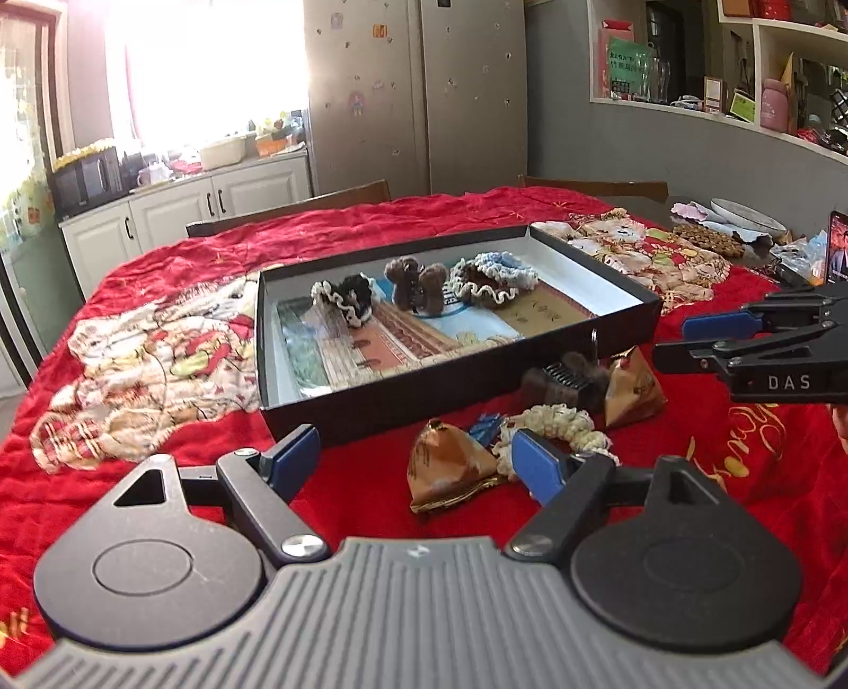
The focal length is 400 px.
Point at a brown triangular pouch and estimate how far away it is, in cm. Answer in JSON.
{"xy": [449, 467], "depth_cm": 18.9}
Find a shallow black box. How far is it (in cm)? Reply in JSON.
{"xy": [345, 415], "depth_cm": 22.4}
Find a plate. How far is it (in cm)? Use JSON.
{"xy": [734, 213], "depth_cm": 61.9}
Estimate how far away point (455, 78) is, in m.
1.308
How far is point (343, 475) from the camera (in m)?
0.215
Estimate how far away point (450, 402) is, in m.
0.250
